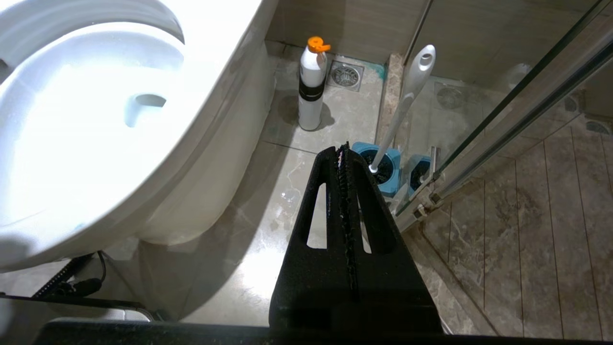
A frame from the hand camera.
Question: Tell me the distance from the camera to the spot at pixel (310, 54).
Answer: 615 millimetres

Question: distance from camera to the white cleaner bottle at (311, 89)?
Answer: 674 millimetres

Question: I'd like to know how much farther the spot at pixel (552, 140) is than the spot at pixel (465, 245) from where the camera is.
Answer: 151 millimetres

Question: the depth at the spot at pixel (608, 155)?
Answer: 816 millimetres

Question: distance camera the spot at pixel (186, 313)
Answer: 626 millimetres

